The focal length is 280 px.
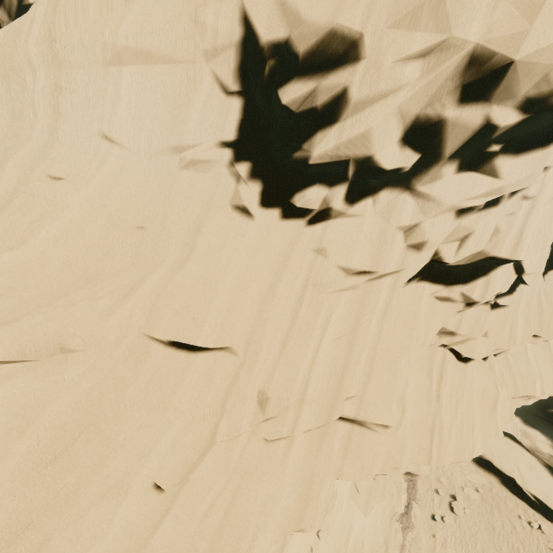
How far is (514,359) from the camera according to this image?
14562 millimetres

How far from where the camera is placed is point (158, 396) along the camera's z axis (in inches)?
249

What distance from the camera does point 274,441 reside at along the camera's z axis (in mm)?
7043

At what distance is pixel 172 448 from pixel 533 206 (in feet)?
36.2

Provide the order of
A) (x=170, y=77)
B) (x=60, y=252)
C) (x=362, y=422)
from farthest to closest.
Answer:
(x=362, y=422) → (x=170, y=77) → (x=60, y=252)

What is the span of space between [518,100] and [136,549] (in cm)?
1144

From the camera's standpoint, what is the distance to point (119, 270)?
671cm

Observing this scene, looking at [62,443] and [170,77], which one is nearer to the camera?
[62,443]

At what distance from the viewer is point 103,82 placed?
21.2 ft

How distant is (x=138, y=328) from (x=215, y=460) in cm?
350

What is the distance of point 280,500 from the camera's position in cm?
630

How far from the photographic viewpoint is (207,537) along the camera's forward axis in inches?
214

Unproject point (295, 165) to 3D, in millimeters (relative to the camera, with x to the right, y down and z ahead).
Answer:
(460, -2748, 6844)

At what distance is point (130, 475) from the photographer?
17.8 feet

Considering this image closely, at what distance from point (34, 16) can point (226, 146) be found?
452 cm

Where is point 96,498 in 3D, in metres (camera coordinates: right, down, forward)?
(-3.36, 4.15, 5.16)

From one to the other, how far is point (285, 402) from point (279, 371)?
29.3 inches

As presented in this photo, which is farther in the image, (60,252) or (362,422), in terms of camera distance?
(362,422)

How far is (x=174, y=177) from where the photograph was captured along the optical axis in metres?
7.24

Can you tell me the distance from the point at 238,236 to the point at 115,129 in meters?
3.86

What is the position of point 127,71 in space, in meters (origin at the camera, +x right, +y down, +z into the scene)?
(-3.51, -4.83, 6.50)

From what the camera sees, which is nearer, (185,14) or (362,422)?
(185,14)

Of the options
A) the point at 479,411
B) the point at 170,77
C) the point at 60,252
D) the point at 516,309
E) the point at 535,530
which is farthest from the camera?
the point at 535,530
